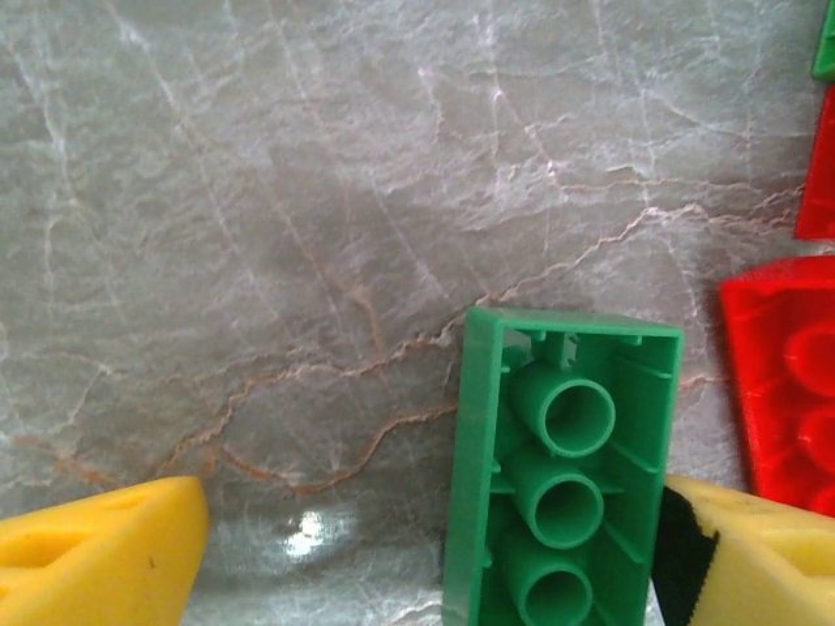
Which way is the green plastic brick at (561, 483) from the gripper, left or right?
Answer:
Right!
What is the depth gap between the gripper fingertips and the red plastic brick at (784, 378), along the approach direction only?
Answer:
That'd be 1.7 cm.
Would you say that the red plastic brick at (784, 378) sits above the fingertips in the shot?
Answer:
Yes.
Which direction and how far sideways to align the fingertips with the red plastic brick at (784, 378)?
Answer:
For the red plastic brick at (784, 378): 7.2 cm to the right.
